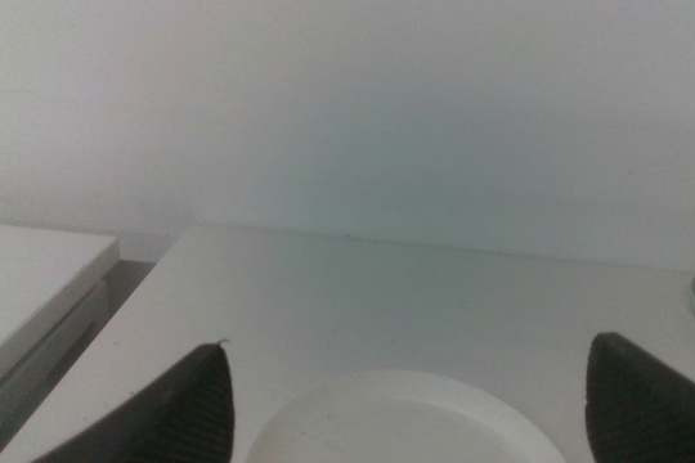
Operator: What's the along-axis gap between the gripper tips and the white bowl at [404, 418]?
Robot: 225 millimetres
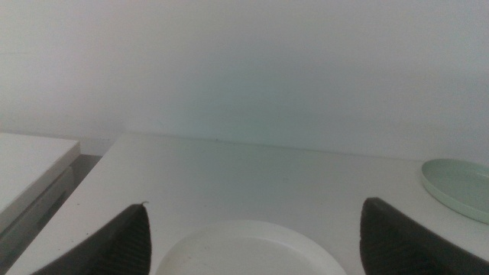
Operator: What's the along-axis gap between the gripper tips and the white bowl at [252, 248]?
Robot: 224 millimetres
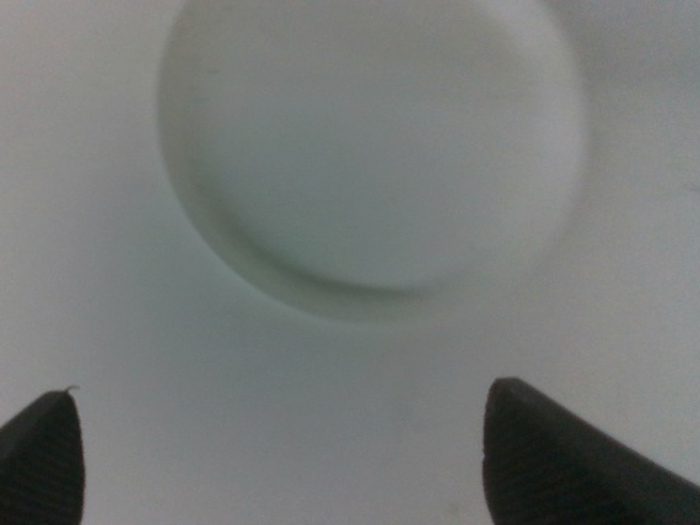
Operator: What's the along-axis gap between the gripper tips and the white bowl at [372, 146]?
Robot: 203 millimetres
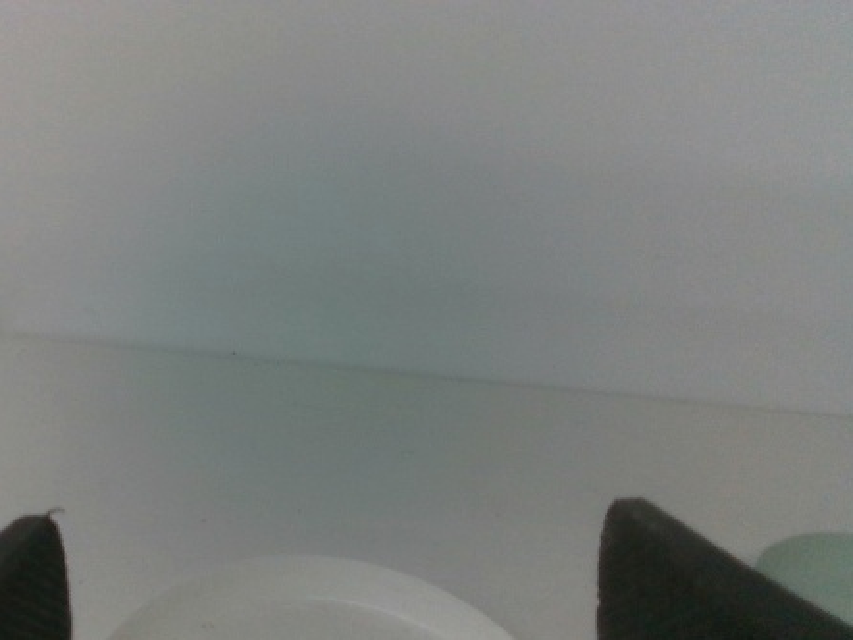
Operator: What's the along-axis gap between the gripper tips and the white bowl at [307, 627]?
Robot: 225 millimetres
